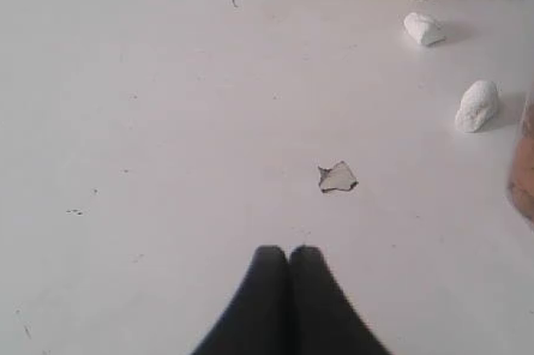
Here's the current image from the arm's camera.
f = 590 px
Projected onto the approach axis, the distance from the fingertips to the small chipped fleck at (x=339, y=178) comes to 189 millimetres.
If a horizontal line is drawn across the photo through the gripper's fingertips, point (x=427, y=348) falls below it.
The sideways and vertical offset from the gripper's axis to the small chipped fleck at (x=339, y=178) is 30 millimetres to the right and 63 millimetres down.
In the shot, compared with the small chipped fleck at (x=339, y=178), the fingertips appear lower.
